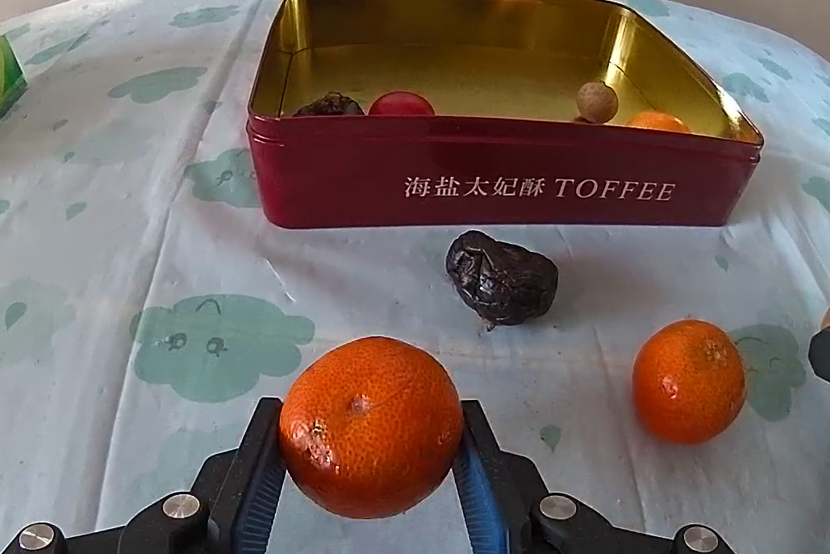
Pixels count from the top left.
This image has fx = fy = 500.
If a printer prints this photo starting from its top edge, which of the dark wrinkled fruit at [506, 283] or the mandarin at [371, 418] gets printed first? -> the dark wrinkled fruit
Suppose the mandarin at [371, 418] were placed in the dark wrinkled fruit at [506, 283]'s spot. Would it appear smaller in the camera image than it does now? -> yes
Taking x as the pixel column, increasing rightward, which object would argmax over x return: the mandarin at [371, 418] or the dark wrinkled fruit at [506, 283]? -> the dark wrinkled fruit
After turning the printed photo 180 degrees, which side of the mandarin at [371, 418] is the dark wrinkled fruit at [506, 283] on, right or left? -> left
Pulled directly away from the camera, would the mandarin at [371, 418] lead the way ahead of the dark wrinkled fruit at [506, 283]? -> no
